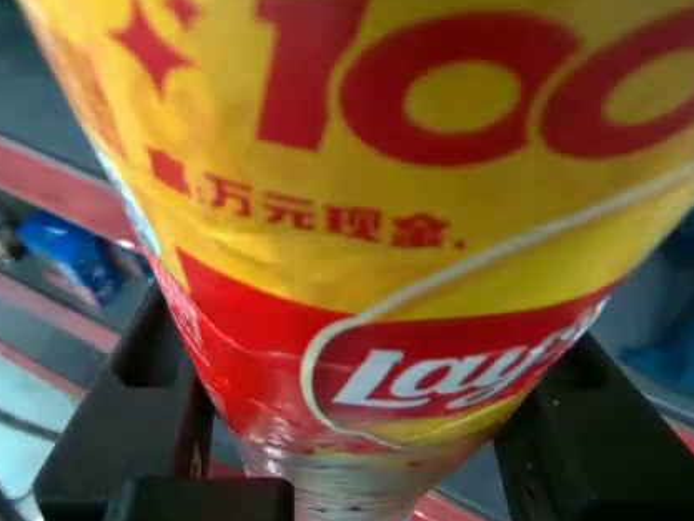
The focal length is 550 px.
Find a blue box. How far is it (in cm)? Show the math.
Position in the image: (69, 248)
Endpoints: (32, 216), (112, 296)
Span in the image = √((112 - 32)² + (296 - 216)²) = 113 px
Actual span ≈ 14.9 cm
Depth = focal length × actual span / span in the image = 550 × 14.9 / 113 = 72.5 cm
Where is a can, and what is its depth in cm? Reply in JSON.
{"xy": [413, 125], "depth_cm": 3.9}
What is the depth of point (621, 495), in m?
0.070
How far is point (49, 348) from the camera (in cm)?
118.3
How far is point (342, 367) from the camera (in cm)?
6.3
